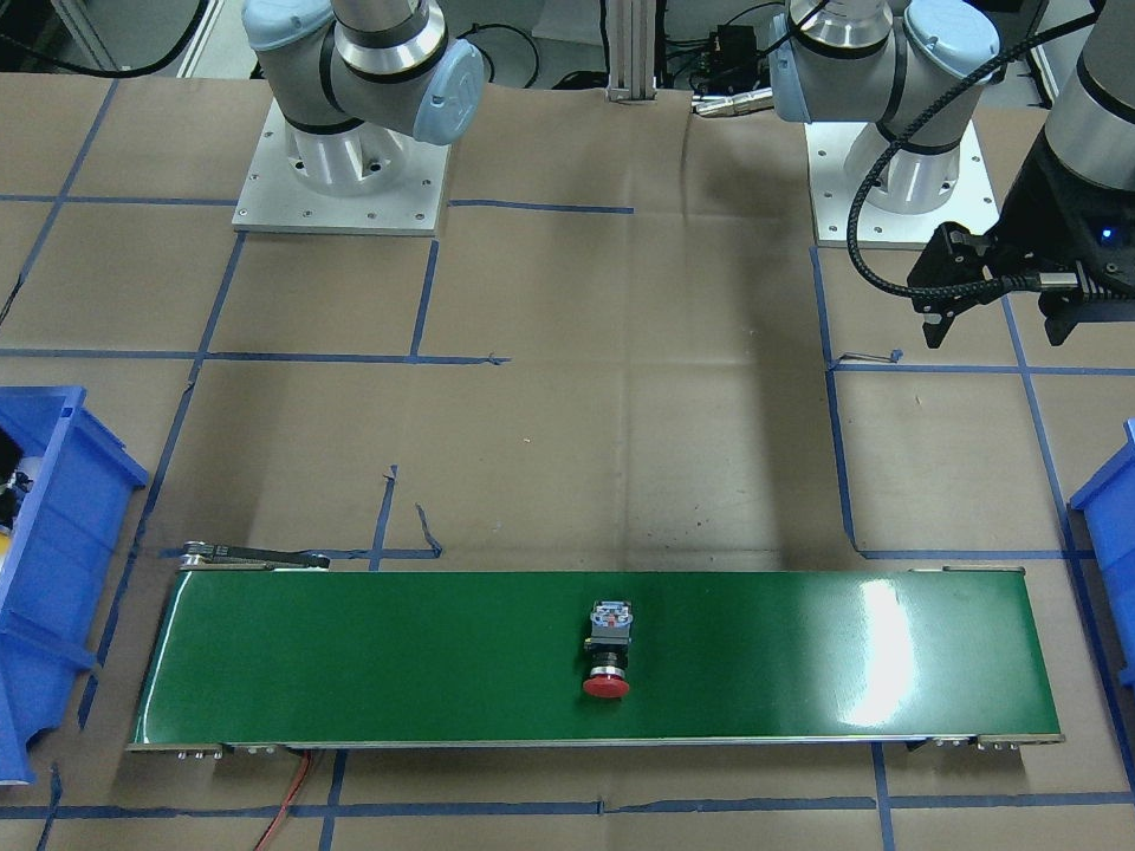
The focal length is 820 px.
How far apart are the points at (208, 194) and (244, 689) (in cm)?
69.7
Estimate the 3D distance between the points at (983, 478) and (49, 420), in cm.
93.6
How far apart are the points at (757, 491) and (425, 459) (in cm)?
36.4
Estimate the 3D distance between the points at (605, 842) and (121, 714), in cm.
45.7
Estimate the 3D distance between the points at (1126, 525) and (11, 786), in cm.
103.0
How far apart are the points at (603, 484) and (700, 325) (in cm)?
24.2
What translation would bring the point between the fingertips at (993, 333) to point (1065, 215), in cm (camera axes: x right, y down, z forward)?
-2.1, -4.3, -16.0
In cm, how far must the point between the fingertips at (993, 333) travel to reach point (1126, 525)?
34.7
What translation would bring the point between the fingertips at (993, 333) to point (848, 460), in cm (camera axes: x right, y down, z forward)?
-4.1, 10.3, 33.3
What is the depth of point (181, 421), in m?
0.91
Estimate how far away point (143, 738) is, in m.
0.68
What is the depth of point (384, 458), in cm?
89.9
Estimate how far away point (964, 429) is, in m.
0.95
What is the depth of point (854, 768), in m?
0.76
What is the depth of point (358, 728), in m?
0.69
